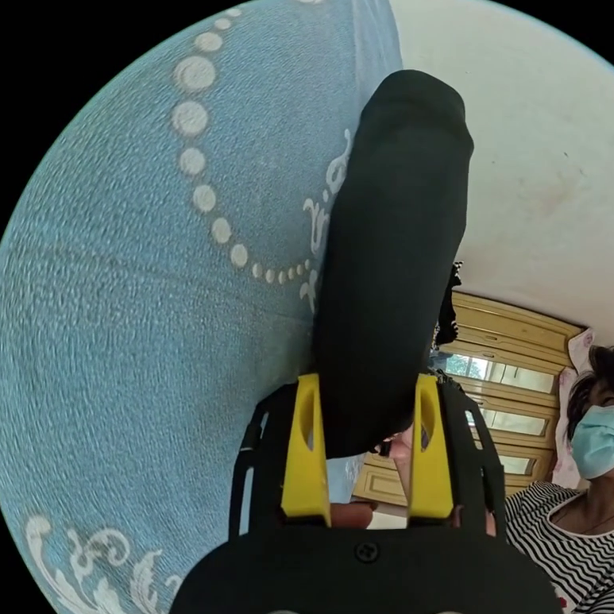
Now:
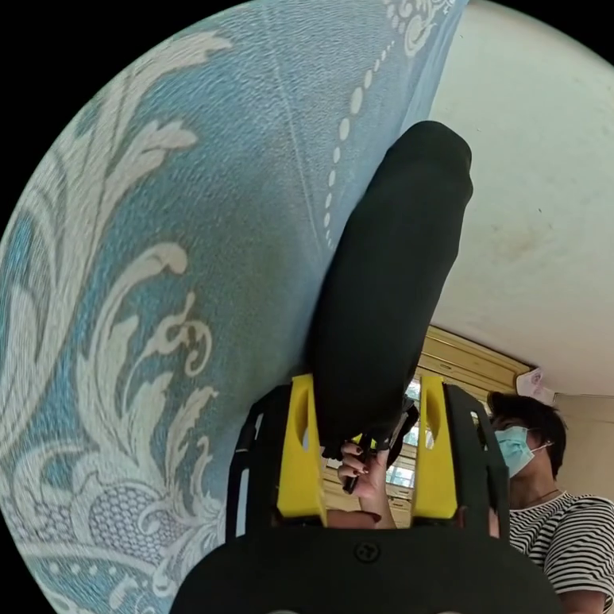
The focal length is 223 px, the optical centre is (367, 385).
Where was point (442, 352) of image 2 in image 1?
[486, 322]
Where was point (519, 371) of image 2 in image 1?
[569, 334]
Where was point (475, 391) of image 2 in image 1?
[526, 361]
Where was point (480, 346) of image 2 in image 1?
[526, 311]
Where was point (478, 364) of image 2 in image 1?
[526, 330]
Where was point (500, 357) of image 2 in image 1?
[549, 320]
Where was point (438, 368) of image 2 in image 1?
[483, 340]
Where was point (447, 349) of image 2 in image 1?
[491, 319]
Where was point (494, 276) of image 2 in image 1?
[530, 235]
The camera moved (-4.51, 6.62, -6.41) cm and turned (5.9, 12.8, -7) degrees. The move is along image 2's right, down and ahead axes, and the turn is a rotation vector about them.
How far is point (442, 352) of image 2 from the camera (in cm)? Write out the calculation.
Same point in image 1: (486, 322)
Lens distortion: too large to triangulate
Depth by eye ≈ 203.1 cm
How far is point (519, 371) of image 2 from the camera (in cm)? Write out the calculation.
Same point in image 1: (569, 334)
Lens distortion: too large to triangulate
Depth by eye ≈ 211.5 cm
